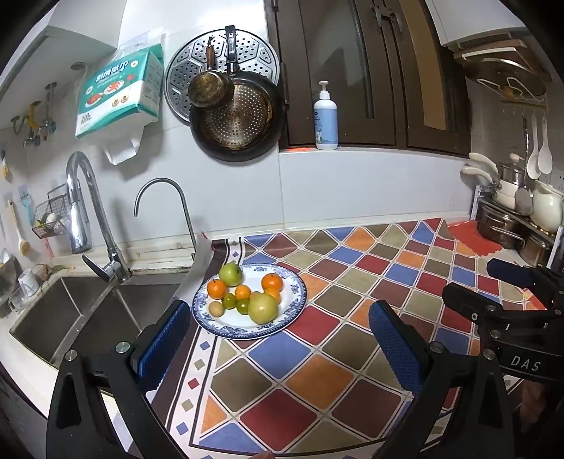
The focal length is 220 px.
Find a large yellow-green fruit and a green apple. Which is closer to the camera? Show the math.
Large yellow-green fruit: pixel (263, 308), depth ≈ 32.9 cm
Green apple: pixel (230, 273), depth ≈ 42.2 cm
Depths: 32.9 < 42.2
Closer: large yellow-green fruit
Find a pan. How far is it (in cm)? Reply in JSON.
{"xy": [241, 129], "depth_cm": 43.2}
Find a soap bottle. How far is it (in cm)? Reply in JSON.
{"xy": [324, 109], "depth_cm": 45.9}
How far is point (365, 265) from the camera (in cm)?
47.2
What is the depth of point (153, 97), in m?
0.363
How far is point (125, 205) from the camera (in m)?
0.526
